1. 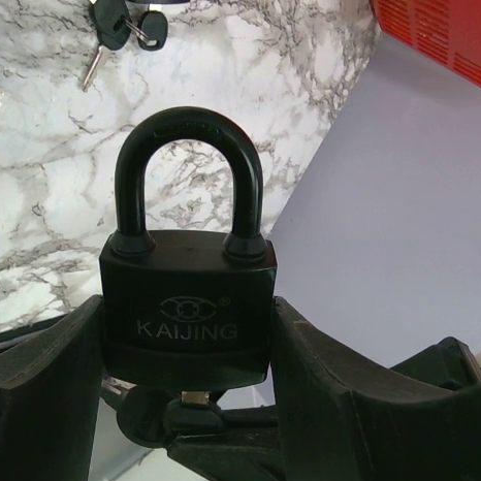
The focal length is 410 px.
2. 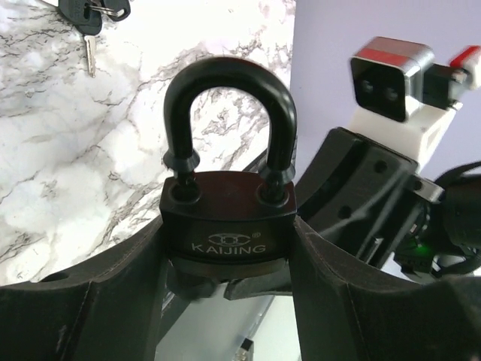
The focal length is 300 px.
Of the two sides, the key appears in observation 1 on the left.
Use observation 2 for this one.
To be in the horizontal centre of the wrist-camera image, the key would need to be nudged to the right.
